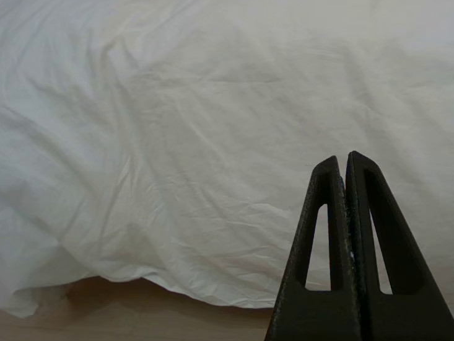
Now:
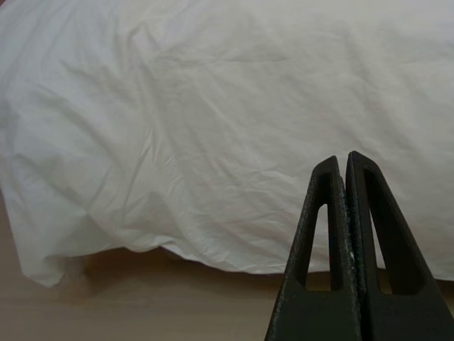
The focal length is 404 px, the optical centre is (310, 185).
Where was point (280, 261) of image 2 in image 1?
[272, 297]
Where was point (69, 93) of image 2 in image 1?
[37, 114]
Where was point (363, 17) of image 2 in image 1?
[366, 34]
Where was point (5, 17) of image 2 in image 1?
out of view
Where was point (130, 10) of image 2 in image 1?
[106, 22]
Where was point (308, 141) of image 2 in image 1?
[303, 171]
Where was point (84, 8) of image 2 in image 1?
[55, 19]
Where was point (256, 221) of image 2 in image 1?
[245, 255]
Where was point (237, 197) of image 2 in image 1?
[224, 230]
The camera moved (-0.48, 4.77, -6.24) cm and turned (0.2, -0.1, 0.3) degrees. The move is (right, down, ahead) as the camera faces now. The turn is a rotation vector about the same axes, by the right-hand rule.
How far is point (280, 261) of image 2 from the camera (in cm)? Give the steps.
In image 1: (272, 297)
Lens distortion: small
Corrected for the turn = (272, 297) rotated by (-0.2, 0.1, -0.3) degrees = (273, 299)
Shift in y = 299 − 261 = 38 px
Pixels from centre = 299 − 185 = 114 px
Depth = (focal length × move down − pixels from centre × move ahead) / shift = (404 × 4.77 − 114 × (-6.24)) / 38 = (1927.08 − (-711.36)) / 38 = 2638.44 / 38 = 69.4 cm
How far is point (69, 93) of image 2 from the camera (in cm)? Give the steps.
In image 1: (37, 114)
Lens distortion: small
Corrected for the turn = (37, 114) rotated by (-0.2, 0.1, -0.3) degrees = (38, 117)
Shift in x = 38 − 69 = -31 px
Pixels from centre = 38 − 310 = -272 px
Depth = (focal length × move right − pixels from centre × move ahead) / shift = (404 × (-0.48) − (-272) × (-6.24)) / (-31) = (-193.92 − 1697.28) / (-31) = -1891.2 / (-31) = 61.0 cm
